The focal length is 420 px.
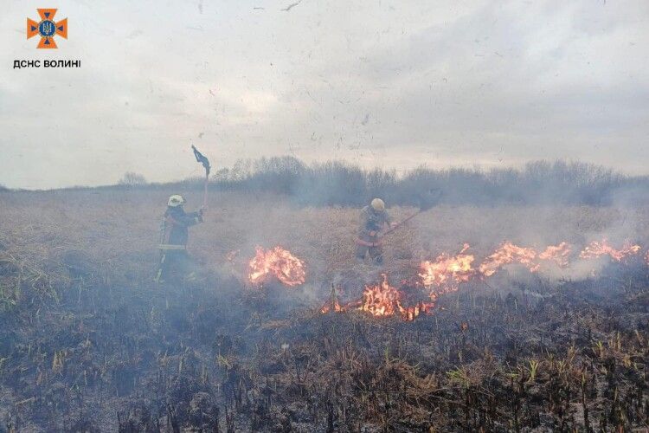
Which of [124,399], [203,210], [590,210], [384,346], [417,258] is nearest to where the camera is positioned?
[124,399]

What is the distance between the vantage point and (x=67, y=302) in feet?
32.6

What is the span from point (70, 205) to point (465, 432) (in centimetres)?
2469

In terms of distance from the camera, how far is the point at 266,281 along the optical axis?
1134 centimetres

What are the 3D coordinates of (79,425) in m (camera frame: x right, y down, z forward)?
(-3.18, 2.71, 5.39)

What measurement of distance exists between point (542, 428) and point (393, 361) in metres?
2.32

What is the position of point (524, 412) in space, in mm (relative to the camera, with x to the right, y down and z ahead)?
(2479, 2425, 5148)

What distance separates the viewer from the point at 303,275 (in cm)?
1211

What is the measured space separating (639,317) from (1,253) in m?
15.5

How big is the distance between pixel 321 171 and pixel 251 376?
28.2 m

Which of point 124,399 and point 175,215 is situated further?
point 175,215

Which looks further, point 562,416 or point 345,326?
point 345,326

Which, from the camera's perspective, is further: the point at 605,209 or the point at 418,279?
the point at 605,209

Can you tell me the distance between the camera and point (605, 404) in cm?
525

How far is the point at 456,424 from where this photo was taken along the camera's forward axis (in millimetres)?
5031

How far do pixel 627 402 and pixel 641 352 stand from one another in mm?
1935

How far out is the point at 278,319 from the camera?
29.2ft

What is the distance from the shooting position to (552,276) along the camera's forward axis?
12.4m

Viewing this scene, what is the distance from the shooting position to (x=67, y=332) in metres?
8.14

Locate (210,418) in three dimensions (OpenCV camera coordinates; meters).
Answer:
(-1.49, 2.65, 5.45)

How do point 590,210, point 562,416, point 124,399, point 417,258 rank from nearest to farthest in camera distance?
1. point 562,416
2. point 124,399
3. point 417,258
4. point 590,210

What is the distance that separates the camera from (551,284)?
37.1 ft

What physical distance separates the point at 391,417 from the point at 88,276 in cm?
981
